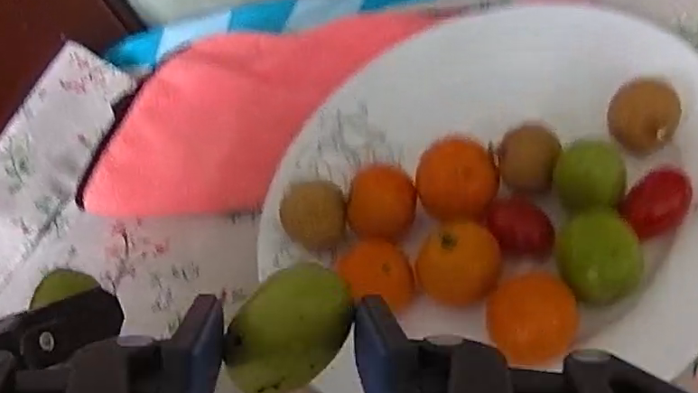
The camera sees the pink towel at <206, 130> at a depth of 36 cm.
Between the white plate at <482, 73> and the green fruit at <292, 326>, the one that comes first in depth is the green fruit.
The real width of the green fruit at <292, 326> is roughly 2 cm.
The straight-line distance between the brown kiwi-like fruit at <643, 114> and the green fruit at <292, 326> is 17 cm.
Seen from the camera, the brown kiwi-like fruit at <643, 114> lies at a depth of 22 cm.
